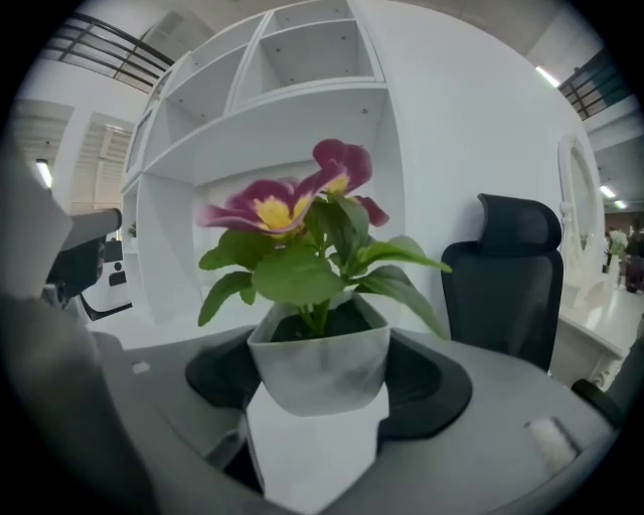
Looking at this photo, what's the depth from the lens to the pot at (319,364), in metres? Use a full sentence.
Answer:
Seen from the camera, the pot at (319,364) lies at a depth of 0.056m.
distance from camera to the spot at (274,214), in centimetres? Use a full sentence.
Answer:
Looking through the camera, the spot at (274,214) is about 7.6cm away.
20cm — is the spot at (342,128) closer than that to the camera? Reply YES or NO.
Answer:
NO
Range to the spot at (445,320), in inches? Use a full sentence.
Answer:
In camera coordinates, the spot at (445,320) has a depth of 16.0in.
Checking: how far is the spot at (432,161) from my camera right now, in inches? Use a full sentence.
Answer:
The range from the camera to the spot at (432,161) is 13.8in.
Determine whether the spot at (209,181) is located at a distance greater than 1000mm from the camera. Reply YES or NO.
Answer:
NO
